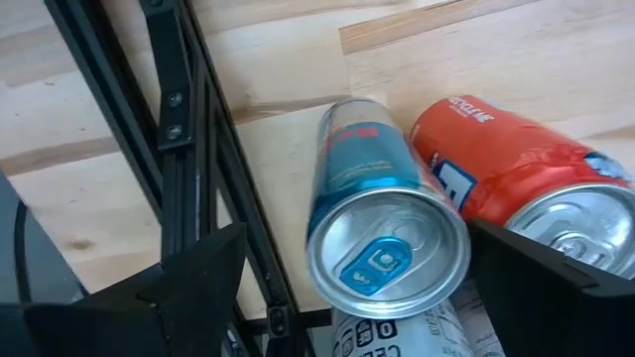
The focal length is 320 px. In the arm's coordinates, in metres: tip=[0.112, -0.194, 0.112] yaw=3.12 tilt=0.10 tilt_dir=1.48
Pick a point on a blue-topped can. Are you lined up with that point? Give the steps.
Blue-topped can: at (389, 241)
Where the gripper would land: (349, 237)
Error right in the image ≈ 0.013 m
Error up in the image ≈ 0.001 m
Image right, in the arm's axes = (cos(yaw), sin(yaw)) = (cos(3.12), sin(3.12)) = (-1.000, 0.022)
Image up, in the arm's axes = (-sin(yaw), cos(yaw)) = (-0.022, -1.000)
Move = error right × image right + error up × image up = 0.013 × (-1.000, 0.022) + 0.001 × (-0.022, -1.000) = (-0.013, -0.001) m
Target = tip + move = (0.112, -0.194) + (-0.013, -0.001) = (0.099, -0.195) m
Distance to move = √((-0.013)² + (-0.001)²) = 0.013 m
Lined up (within 0.02 m)? 0.013 < 0.02, so yes
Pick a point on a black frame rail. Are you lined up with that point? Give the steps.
Black frame rail: at (184, 154)
Where the gripper would land: (349, 237)
Error right in the image ≈ -0.083 m
Error up in the image ≈ 0.004 m
Image right, in the arm's axes = (cos(yaw), sin(yaw)) = (cos(3.12), sin(3.12)) = (-1.000, 0.022)
Image up, in the arm's axes = (-sin(yaw), cos(yaw)) = (-0.022, -1.000)
Move = error right × image right + error up × image up = -0.083 × (-1.000, 0.022) + 0.004 × (-0.022, -1.000) = (0.083, -0.006) m
Target = tip + move = (0.112, -0.194) + (0.083, -0.006) = (0.195, -0.200) m
Distance to move = √(0.083² + (-0.006)²) = 0.083 m
Lined up (within 0.02 m)? 0.083 ≥ 0.02, so no
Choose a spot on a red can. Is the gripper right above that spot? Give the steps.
Red can: at (530, 181)
Where the gripper would land: (349, 237)
Error right in the image ≈ 0.071 m
Error up in the image ≈ 0.012 m
Image right, in the arm's axes = (cos(yaw), sin(yaw)) = (cos(3.12), sin(3.12)) = (-1.000, 0.022)
Image up, in the arm's axes = (-sin(yaw), cos(yaw)) = (-0.022, -1.000)
Move = error right × image right + error up × image up = 0.071 × (-1.000, 0.022) + 0.012 × (-0.022, -1.000) = (-0.071, -0.010) m
Target = tip + move = (0.112, -0.194) + (-0.071, -0.010) = (0.041, -0.204) m
Distance to move = √((-0.071)² + (-0.010)²) = 0.072 m
Lined up (within 0.02 m)? 0.072 ≥ 0.02, so no
